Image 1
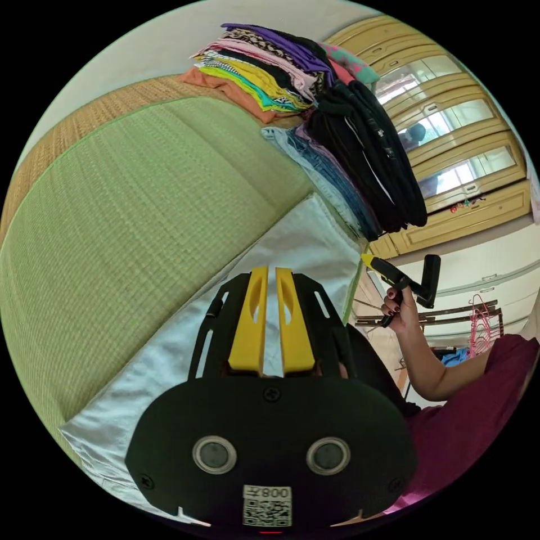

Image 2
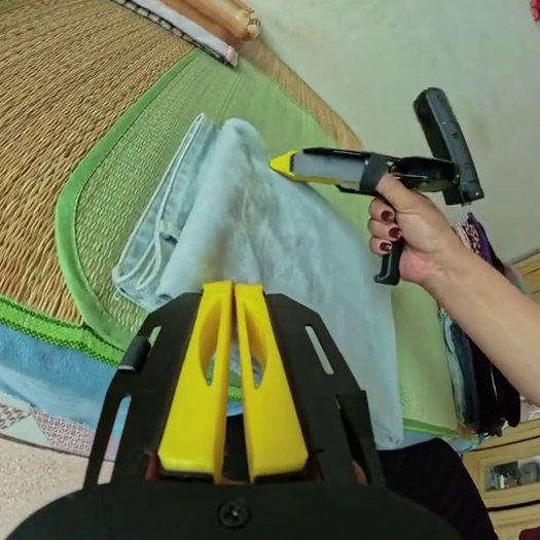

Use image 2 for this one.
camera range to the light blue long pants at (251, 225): 426 mm
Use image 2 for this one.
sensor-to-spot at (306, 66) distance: 1446 mm
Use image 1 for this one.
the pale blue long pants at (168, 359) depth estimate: 201 mm
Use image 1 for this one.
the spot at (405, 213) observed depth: 454 mm
